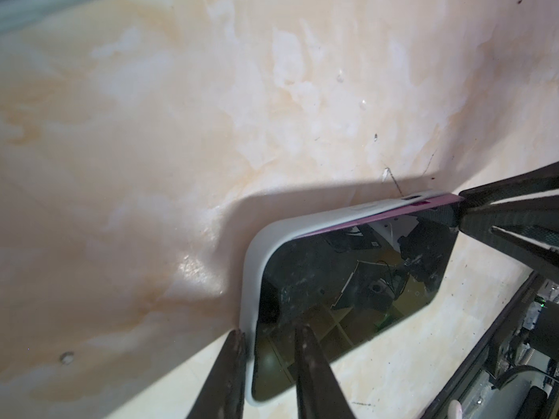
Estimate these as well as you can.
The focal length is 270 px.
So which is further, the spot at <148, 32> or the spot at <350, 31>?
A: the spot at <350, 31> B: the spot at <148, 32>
A
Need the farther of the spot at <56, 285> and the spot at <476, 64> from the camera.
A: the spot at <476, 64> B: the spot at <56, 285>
A
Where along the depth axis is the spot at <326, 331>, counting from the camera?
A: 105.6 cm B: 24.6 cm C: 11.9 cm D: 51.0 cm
C
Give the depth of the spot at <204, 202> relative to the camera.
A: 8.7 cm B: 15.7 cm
A
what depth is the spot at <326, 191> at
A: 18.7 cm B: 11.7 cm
B
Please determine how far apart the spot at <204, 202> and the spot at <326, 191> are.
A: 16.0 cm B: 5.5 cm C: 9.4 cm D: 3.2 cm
B
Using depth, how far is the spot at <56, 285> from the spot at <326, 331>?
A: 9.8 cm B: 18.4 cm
A
